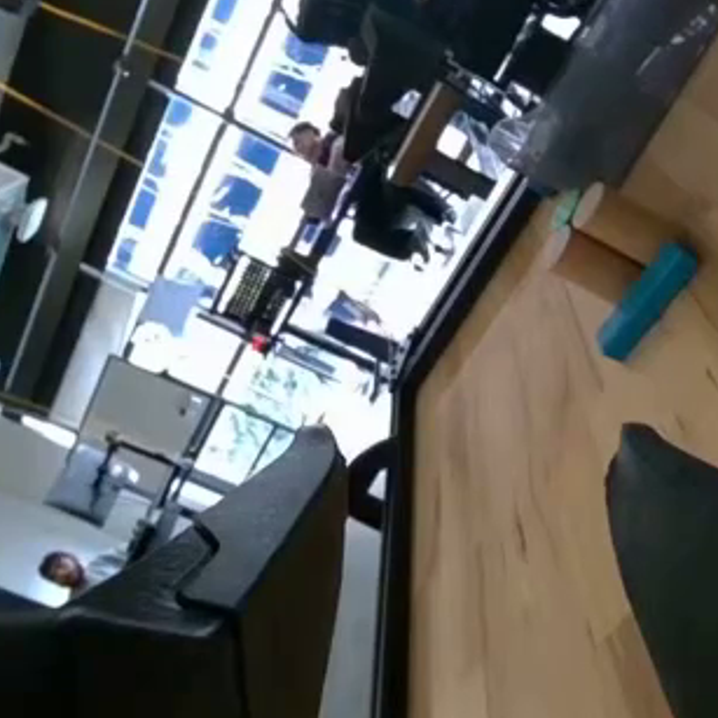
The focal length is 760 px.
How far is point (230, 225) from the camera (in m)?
4.248
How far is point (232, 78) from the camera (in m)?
4.017
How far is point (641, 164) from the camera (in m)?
0.498
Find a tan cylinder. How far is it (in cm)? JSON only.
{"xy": [581, 260], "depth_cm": 46.1}
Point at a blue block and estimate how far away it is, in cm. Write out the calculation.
Location: (665, 279)
Endpoints: (604, 354), (688, 250)
Apparent span = √((688 - 604)² + (354 - 250)²) = 134 px
Real span ≈ 7.2 cm
Distance from the camera = focal length · real span / apparent span = 760 · 7.2 / 134 = 40.8 cm
